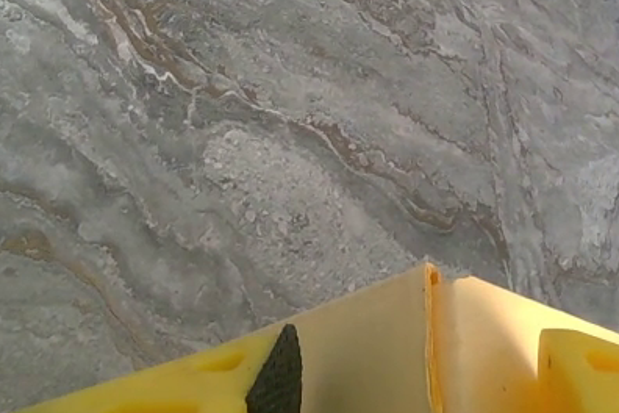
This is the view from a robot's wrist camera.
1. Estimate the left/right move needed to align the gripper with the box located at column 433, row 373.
3 mm right
